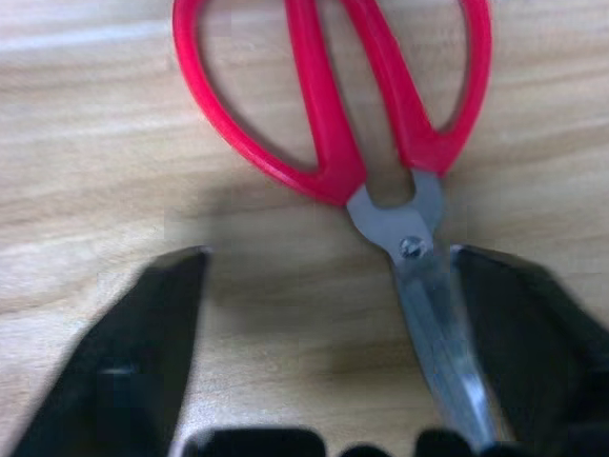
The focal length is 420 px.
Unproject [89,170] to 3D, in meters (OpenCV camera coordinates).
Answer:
(-0.063, -0.017, 0.119)

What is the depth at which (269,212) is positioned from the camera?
12.0 centimetres

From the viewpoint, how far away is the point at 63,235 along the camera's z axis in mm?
116

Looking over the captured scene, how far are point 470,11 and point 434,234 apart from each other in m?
0.07

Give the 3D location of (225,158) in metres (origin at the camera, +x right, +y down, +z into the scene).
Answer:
(-0.023, -0.021, 0.122)

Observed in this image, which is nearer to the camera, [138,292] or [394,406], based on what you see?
[138,292]

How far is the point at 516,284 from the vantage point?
7.9 cm

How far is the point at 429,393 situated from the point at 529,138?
0.08m

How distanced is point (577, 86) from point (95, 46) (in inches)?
6.02

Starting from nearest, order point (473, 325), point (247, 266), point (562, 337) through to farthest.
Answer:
point (562, 337)
point (473, 325)
point (247, 266)

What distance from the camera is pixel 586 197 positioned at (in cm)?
12.7

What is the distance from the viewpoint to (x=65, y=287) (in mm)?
114

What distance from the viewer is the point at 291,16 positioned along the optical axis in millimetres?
124

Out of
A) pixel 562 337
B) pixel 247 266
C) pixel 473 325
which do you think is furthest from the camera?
pixel 247 266

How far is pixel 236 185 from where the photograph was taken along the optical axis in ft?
0.40

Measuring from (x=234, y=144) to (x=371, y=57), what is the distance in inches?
1.99

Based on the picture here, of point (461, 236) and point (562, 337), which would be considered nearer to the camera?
point (562, 337)

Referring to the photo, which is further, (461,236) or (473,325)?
(461,236)

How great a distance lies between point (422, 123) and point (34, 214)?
0.12 meters

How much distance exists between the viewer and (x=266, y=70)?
5.01 inches

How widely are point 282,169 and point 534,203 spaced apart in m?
0.08

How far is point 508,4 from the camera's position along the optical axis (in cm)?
13.5

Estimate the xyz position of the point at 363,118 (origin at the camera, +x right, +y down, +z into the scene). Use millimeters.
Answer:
(18, -34, 126)
